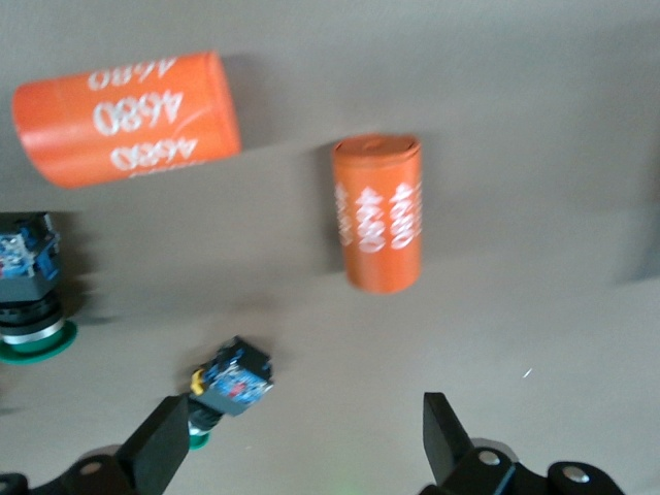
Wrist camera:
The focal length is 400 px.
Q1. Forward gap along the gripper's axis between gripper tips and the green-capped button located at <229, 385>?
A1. about 92 mm

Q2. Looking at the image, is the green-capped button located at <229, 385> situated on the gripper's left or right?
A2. left

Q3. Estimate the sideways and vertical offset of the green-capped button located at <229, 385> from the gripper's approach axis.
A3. 57 mm to the left / 33 mm down

